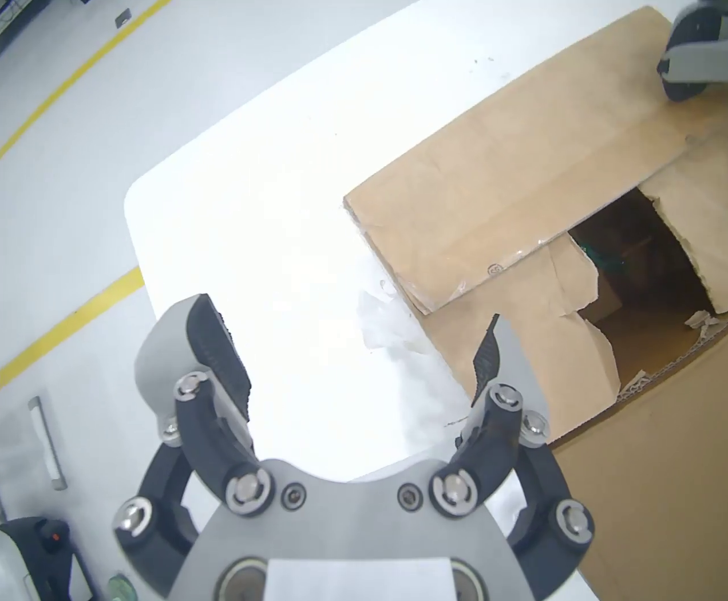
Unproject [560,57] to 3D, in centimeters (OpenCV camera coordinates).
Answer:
(15.6, -19.2, 20.3)

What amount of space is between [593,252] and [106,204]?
1.846m

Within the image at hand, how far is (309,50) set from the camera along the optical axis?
1.148 metres

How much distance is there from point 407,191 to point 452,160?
41 mm

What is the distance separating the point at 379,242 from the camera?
0.213 meters

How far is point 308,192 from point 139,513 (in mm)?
409

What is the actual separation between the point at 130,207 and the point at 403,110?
49.2cm

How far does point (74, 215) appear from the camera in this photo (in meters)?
1.272

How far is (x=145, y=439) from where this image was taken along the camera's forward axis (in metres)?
1.072

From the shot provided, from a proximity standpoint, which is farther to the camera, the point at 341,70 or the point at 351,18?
the point at 351,18

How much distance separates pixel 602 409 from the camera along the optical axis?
0.587 feet

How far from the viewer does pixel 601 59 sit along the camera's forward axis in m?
0.197

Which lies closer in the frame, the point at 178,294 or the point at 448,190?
the point at 448,190

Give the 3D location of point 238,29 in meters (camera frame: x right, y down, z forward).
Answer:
(-0.600, -1.304, 1.217)

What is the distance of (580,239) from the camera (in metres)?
0.335

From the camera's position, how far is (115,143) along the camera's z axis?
1.270m

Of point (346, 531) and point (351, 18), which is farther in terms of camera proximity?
point (351, 18)

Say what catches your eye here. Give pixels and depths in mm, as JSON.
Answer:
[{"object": "box", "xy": [483, 188], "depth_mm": 203}]
